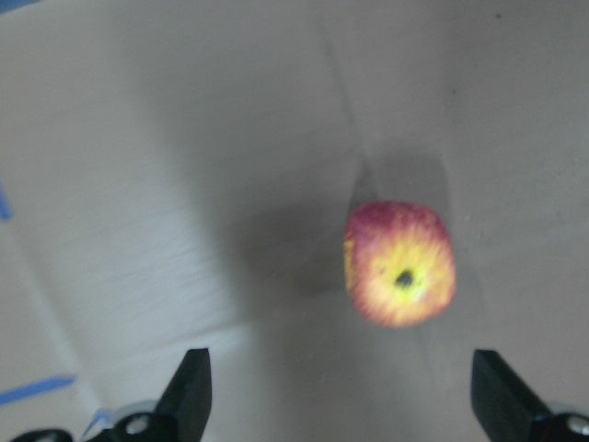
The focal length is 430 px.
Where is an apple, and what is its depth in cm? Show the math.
Location: (398, 248)
Edge pixels: (399, 202), (399, 327)
Size in the image = 327 - 202 = 125 px
Physical size ≈ 7.2 cm
Distance = focal length * physical size / size in the image = 430 * 7.2 / 125 = 24.8 cm
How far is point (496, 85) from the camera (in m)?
0.28
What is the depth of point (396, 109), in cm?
28.2
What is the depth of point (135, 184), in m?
0.29
